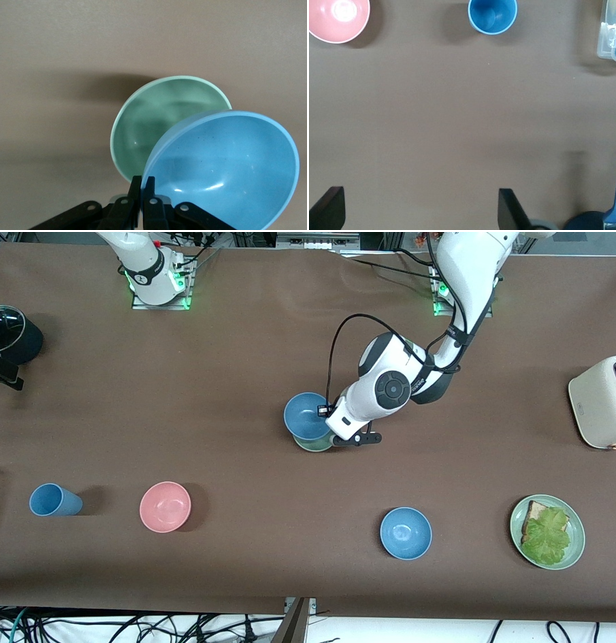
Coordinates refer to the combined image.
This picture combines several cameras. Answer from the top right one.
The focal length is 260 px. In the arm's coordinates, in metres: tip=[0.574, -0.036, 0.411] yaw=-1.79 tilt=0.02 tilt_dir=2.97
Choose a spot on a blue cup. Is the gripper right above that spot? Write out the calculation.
Blue cup: at (491, 8)
Spot straight below the gripper: (434, 99)
Offset right in the image ≈ 0.118 m
Offset up in the image ≈ 0.185 m
Image right, in the arm's axes = (cos(yaw), sin(yaw)) = (cos(-1.79), sin(-1.79)) = (-0.217, -0.976)
Image up, in the arm's axes = (-sin(yaw), cos(yaw)) = (0.976, -0.217)
Move = offset right × image right + offset up × image up = 0.118 × (-0.217, -0.976) + 0.185 × (0.976, -0.217) = (0.155, -0.155) m
New position = tip + move = (0.574, -0.036) + (0.155, -0.155) = (0.729, -0.191) m
Length of the move = √(0.155² + (-0.155)²) = 0.219 m
Lined up (within 0.02 m)? 0.219 ≥ 0.02, so no
